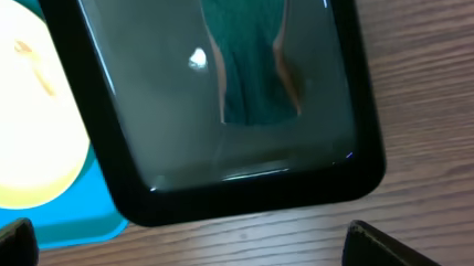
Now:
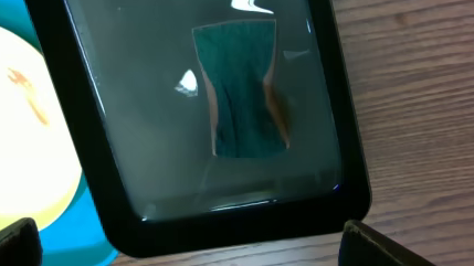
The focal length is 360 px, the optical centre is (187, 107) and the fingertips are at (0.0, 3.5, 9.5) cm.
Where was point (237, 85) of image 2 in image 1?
[246, 50]
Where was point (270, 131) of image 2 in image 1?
[280, 98]
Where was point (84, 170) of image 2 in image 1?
[92, 141]
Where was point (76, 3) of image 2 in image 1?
out of view
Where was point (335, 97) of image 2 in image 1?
[349, 62]
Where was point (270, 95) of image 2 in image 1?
[280, 60]
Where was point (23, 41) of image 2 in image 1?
[27, 10]
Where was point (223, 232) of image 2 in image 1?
[234, 201]
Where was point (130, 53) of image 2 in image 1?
[136, 20]
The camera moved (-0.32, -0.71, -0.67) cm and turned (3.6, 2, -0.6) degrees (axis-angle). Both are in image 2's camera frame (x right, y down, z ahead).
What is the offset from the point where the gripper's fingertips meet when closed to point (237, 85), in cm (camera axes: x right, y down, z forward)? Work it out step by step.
In image 1: (246, 50)
Lens distortion: small, but the point shifts too little to triangulate reliably
Depth by eye: about 23.4 cm
Right of the camera = (x - centre x) * depth / focal length = (237 - 187) * 23.4 / 360 = 3.2 cm
Down from the camera = (y - centre y) * depth / focal length = (85 - 107) * 23.4 / 360 = -1.4 cm
From the fingertips = (right, down, depth) - fingertips = (3.2, -1.4, 23.4) - (0.0, 3.5, 9.5) = (3.2, -4.9, 13.9) cm
Between the fingers? no
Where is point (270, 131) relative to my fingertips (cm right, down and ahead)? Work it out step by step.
In image 1: (280, 98)
Lens distortion: small
With the camera's turn undone = (280, 98) rotated by (-3.6, -2, 0.6) degrees = (267, 122)
Parallax in y = 122 - 131 = -9 px, too small to triangulate
Depth by eye: about 23.8 cm
Right of the camera = (x - centre x) * depth / focal length = (270 - 187) * 23.8 / 360 = 5.5 cm
Down from the camera = (y - centre y) * depth / focal length = (131 - 107) * 23.8 / 360 = 1.6 cm
From the fingertips = (right, down, depth) - fingertips = (5.5, 1.6, 23.8) - (0.0, 3.5, 9.5) = (5.5, -1.9, 14.3) cm
Between the fingers? no
